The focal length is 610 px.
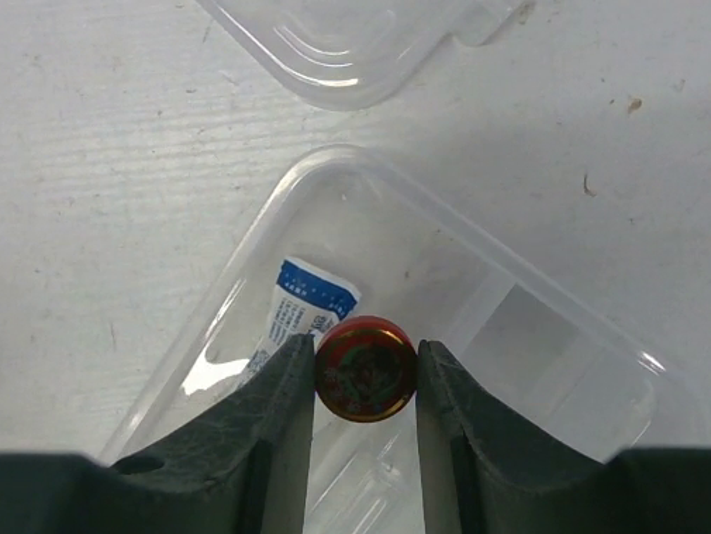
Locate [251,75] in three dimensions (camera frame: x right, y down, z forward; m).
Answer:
(-0.033, -0.061, 0.197)

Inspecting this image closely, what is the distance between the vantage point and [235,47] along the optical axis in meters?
0.196

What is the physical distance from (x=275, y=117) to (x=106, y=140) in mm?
56

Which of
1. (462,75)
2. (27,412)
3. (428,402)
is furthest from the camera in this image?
(27,412)

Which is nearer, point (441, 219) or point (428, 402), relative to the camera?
point (428, 402)

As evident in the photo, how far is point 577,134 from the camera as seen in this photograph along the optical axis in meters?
0.196

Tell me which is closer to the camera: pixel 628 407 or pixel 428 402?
pixel 428 402

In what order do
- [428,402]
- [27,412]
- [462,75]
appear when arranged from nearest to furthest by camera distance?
[428,402]
[462,75]
[27,412]

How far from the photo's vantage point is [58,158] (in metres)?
0.203

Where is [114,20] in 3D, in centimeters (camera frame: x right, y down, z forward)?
(-7.6, -7.8, 19.6)

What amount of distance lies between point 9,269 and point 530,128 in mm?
180

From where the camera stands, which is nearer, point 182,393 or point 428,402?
point 428,402

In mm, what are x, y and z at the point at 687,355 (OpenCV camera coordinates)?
(115, 31, 205)

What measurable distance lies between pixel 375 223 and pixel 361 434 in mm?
74

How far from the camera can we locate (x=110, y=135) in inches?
7.92

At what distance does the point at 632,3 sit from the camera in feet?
0.620

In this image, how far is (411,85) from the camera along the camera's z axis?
7.69 inches

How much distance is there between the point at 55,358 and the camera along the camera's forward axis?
0.213 meters

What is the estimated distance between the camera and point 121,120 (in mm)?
200

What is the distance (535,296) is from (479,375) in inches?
1.31

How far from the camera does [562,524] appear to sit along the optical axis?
43 millimetres

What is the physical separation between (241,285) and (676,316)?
5.83 inches

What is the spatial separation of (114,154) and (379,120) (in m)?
0.087
